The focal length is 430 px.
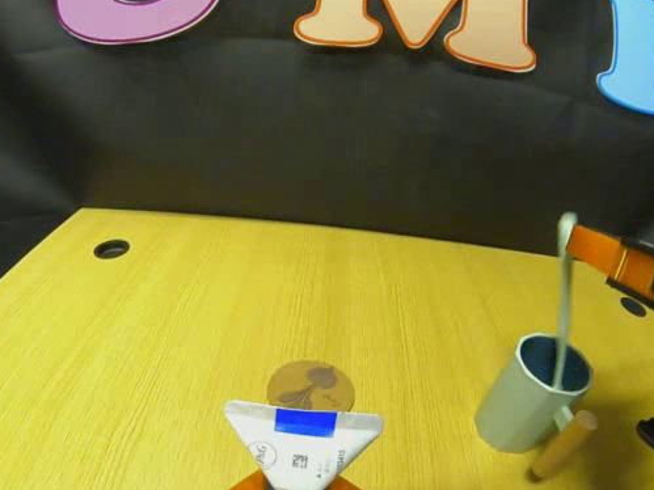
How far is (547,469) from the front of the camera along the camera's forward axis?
10.47 inches

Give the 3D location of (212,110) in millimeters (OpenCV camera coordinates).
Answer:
(-158, -222, 558)

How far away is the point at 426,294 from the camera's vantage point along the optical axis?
55.7 cm

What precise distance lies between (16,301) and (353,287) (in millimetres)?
451

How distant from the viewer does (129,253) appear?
0.57 m

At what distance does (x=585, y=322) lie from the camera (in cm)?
53.8

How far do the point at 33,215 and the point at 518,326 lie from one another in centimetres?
80.4

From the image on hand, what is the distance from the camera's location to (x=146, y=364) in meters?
0.38

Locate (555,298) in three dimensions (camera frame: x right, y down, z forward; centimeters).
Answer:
(36.0, 8.2, 58.6)

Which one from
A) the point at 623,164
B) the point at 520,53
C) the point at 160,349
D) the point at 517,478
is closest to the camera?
the point at 517,478

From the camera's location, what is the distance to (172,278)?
20.56 inches

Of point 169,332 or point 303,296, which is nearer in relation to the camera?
point 169,332

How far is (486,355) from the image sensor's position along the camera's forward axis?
45.1 cm

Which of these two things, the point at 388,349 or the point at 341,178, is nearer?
the point at 388,349

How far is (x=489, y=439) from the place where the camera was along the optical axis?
0.33m

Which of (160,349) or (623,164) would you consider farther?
(623,164)

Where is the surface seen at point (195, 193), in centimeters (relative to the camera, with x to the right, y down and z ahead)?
(-20.6, -9.8, 64.0)

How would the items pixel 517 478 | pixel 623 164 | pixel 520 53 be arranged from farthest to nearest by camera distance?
pixel 623 164
pixel 520 53
pixel 517 478

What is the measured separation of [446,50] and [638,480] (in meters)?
0.64

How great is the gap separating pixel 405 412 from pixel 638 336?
0.45m

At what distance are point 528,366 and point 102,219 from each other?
2.232 feet

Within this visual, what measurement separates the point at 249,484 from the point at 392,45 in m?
0.57

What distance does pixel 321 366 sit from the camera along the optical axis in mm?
409
